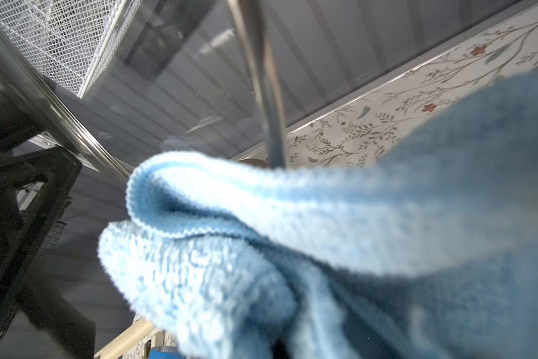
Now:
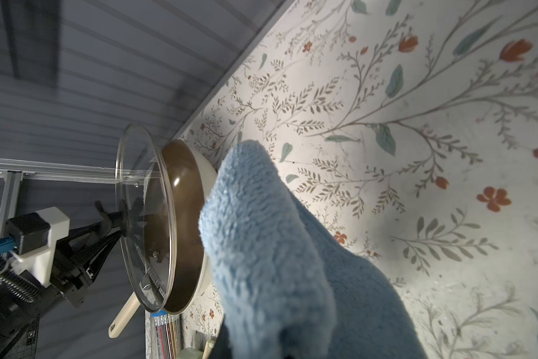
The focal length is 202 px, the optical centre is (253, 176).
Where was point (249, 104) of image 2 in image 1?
[340, 147]
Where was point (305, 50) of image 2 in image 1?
[426, 110]
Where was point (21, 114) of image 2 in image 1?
[104, 96]
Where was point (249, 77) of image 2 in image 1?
[343, 123]
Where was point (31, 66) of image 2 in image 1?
[145, 57]
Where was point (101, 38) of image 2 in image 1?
[220, 52]
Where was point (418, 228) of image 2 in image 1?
out of view
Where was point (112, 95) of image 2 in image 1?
[195, 105]
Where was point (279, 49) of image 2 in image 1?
[389, 105]
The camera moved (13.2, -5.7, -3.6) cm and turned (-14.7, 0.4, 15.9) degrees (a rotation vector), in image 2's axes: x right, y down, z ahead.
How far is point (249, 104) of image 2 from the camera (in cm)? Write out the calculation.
Match in image 1: (340, 147)
Lens distortion: small
Without the rotation = (340, 147) rotated by (14.7, -0.4, -15.9) degrees = (326, 66)
Disparity in x = 326 - 249 = 77 px
Pixels from centre = 326 - 253 = 73 px
Depth = (focal length * move right - pixels from centre * move ahead) / disparity = (202 * 13.2 - 73 * (-3.6)) / 77 = (2666.4 - (-262.8)) / 77 = 2929.2 / 77 = 38.0 cm
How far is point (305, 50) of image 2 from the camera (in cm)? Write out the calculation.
Match in image 1: (426, 110)
Lens distortion: small, but non-square pixels can throw off triangulation
Depth ≈ 29.3 cm
